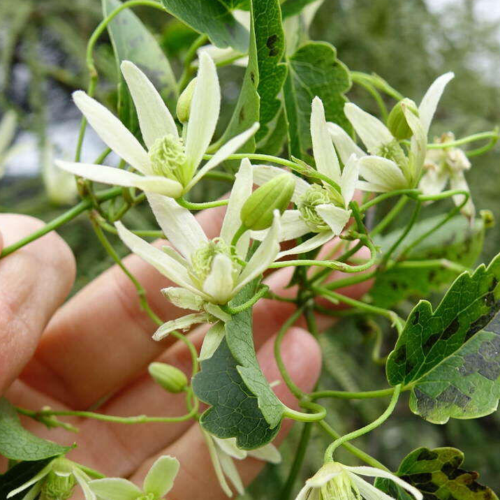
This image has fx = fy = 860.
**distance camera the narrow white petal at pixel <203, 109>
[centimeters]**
13.3 centimeters.

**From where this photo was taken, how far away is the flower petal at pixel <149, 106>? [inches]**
5.4 inches.

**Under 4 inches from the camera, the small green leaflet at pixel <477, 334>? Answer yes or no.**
No.

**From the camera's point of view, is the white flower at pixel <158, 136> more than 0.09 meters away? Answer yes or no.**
Yes.

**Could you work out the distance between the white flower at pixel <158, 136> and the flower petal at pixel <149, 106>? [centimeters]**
0.5 centimeters.

